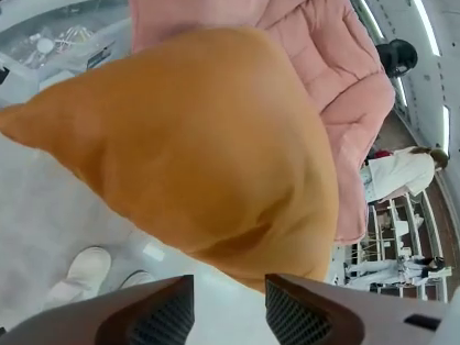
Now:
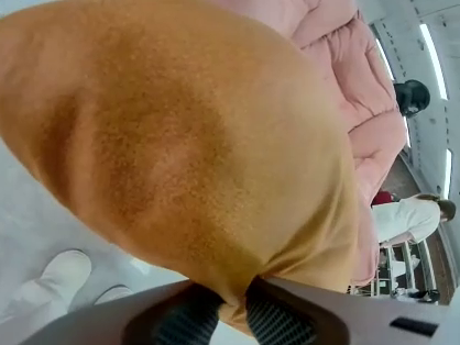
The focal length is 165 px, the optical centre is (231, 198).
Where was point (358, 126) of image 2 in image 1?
[343, 92]
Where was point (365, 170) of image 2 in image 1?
[353, 135]
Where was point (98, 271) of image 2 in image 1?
[118, 262]
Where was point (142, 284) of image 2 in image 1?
[158, 268]
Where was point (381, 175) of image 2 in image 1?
[369, 138]
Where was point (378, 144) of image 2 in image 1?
[364, 108]
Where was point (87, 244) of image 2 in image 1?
[103, 239]
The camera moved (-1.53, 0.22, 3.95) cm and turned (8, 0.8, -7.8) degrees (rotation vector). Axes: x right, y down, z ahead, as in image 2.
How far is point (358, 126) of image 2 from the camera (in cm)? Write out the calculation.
In image 1: (343, 92)
Lens distortion: too large to triangulate
Estimated depth ~ 50.7 cm
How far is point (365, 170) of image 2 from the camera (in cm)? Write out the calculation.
In image 1: (353, 135)
Lens distortion: too large to triangulate
Estimated depth ~ 42.6 cm
